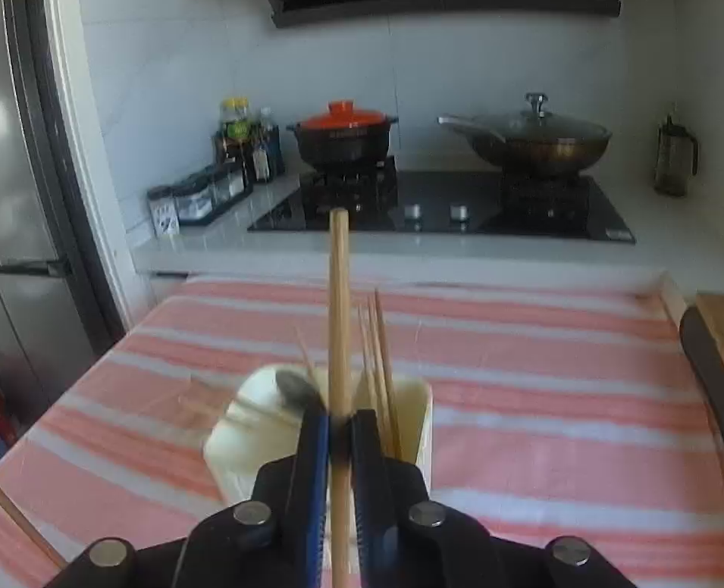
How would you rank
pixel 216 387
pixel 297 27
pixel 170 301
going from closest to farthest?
1. pixel 216 387
2. pixel 170 301
3. pixel 297 27

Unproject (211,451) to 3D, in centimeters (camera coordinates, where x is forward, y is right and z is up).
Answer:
(33.2, -11.5, -12.2)

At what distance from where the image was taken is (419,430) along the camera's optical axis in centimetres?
35.3

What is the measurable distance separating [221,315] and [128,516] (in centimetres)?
39.3

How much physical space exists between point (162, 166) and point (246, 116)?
0.33 metres

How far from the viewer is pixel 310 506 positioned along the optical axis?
7.7 cm

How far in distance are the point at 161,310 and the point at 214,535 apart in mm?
784

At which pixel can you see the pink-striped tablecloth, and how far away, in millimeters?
(571, 418), 474 millimeters

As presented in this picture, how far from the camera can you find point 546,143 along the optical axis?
778 millimetres

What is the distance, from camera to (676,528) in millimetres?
323

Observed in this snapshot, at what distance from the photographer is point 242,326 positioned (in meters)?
0.71

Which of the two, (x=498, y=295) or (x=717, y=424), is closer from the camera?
(x=717, y=424)

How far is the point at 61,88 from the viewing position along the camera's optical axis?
688 millimetres

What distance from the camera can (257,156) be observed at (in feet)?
4.06

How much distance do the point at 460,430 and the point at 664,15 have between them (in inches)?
46.17

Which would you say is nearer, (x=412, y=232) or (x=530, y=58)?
(x=412, y=232)

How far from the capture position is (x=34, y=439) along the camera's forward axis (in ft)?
1.62

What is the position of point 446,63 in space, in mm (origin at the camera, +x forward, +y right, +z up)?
(1107, 229, 606)
